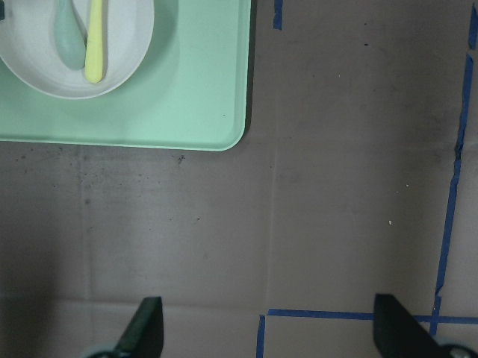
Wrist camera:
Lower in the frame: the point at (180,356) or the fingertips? the point at (180,356)
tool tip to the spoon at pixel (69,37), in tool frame 22.1 cm to the left / 20.2 cm up / 27.6 cm forward
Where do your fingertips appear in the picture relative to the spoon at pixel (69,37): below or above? below
